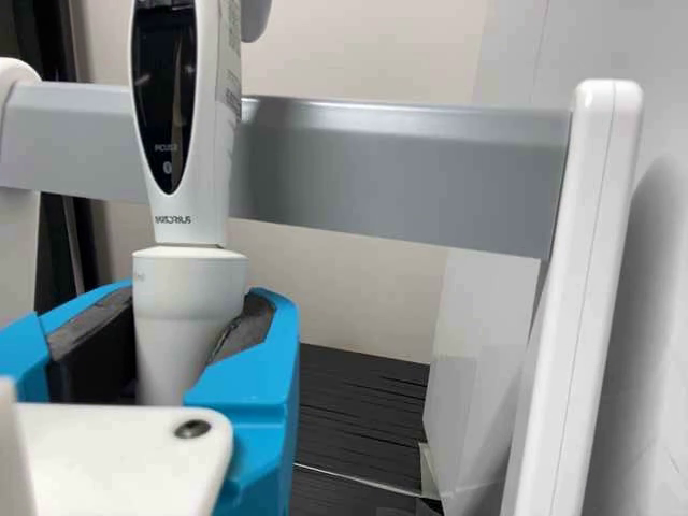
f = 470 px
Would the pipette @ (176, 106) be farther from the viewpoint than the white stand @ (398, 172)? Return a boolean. False
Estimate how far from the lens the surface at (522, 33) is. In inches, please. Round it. The camera is 12 in from the surface at (522, 33).
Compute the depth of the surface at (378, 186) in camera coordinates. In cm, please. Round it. The surface at (378, 186) sits about 17 cm away.
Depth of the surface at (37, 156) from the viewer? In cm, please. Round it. Approximately 22 cm.
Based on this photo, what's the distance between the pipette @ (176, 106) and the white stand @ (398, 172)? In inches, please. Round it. I'd say 3 in.
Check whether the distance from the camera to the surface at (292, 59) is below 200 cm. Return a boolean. True
